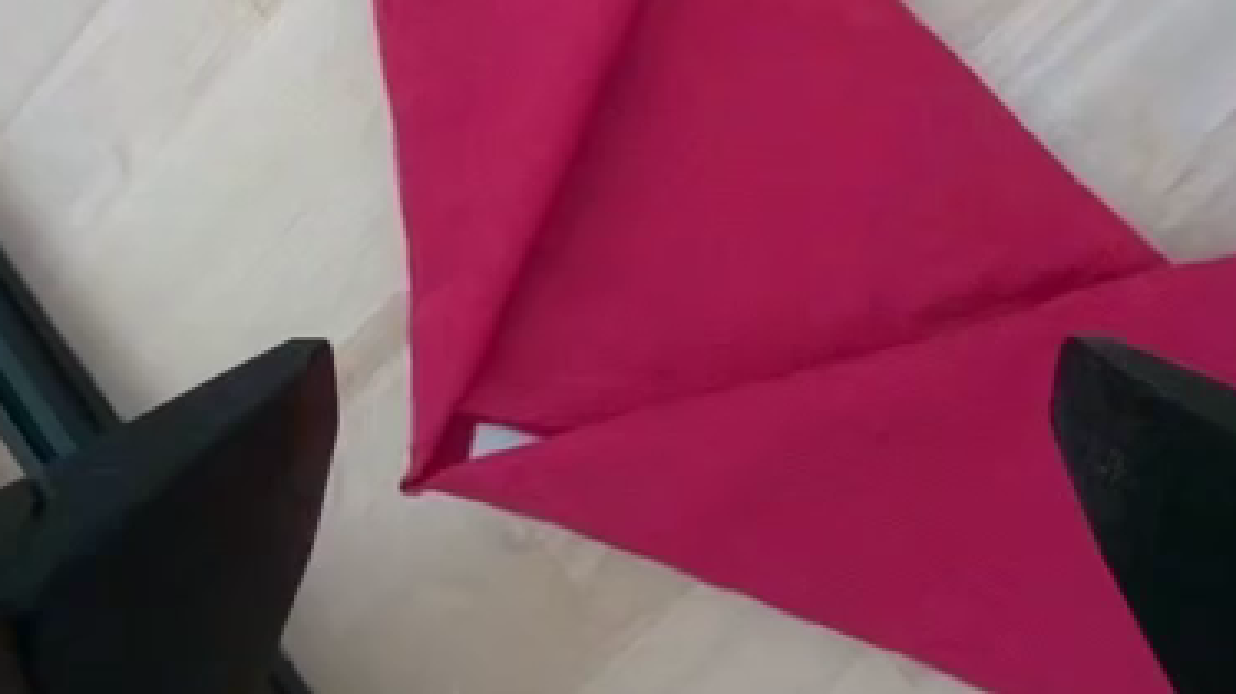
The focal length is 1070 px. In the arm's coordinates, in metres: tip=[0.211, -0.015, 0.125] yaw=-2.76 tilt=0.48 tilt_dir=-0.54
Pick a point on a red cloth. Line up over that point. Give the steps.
Red cloth: at (765, 259)
Spot straight below the gripper: (839, 310)
Offset right in the picture ≈ -0.017 m
Offset up in the picture ≈ 0.011 m
Picture right, in the arm's axes = (cos(yaw), sin(yaw)) = (cos(-2.76), sin(-2.76)) = (-0.928, -0.372)
Picture up, in the arm's axes = (-sin(yaw), cos(yaw)) = (0.372, -0.928)
Move = offset right · picture right + offset up · picture up = -0.017 · (-0.928, -0.372) + 0.011 · (0.372, -0.928) = (0.020, -0.004) m
Goal = tip + move = (0.211, -0.015) + (0.020, -0.004) = (0.231, -0.019) m
Distance to move = √(0.020² + (-0.004)²) = 0.02040 m
Lined up to begin with (within 0.02 m)? 0.02040 ≥ 0.02, so no
